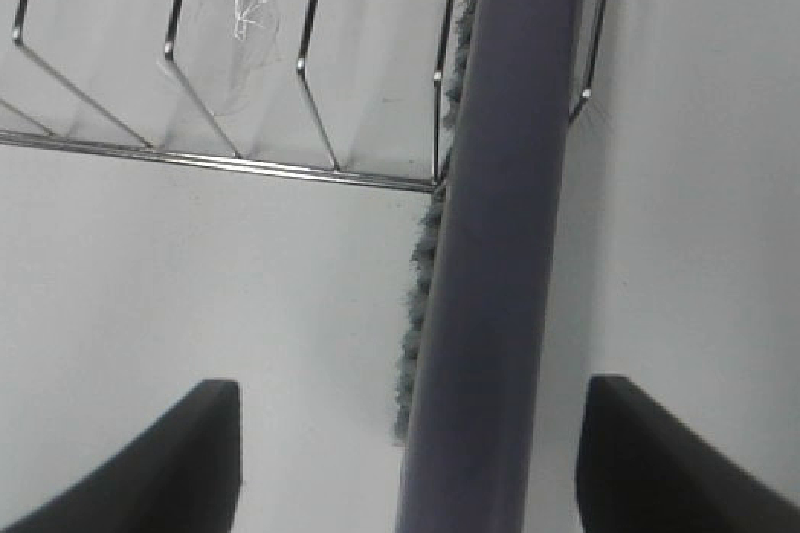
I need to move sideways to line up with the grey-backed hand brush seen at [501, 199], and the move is 27 mm to the right.
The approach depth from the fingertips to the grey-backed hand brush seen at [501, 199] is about 93 mm.
